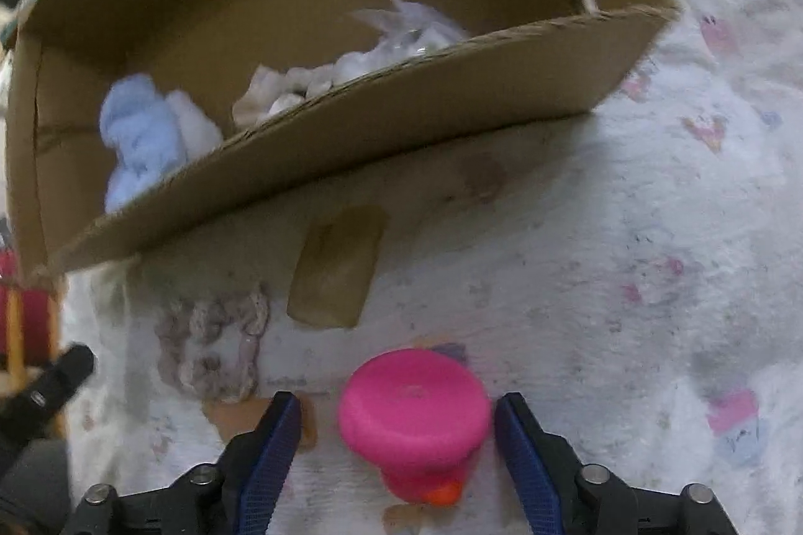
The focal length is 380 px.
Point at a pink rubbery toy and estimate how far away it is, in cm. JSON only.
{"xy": [412, 407], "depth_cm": 10.3}
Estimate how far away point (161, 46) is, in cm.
18.2
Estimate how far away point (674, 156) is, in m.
0.10
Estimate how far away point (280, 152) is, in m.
0.09
